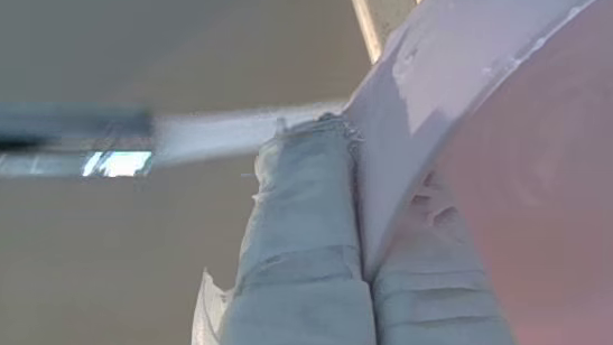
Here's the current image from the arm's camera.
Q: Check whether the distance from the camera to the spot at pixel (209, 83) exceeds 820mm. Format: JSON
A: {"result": false}
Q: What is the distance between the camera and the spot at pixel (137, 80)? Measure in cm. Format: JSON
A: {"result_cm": 59.0}
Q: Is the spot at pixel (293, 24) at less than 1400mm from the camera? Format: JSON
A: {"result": true}
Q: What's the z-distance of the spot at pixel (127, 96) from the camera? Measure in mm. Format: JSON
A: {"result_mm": 588}
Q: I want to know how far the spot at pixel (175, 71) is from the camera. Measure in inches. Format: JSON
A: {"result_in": 23.5}
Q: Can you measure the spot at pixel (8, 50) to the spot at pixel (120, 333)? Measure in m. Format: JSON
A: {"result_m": 0.249}
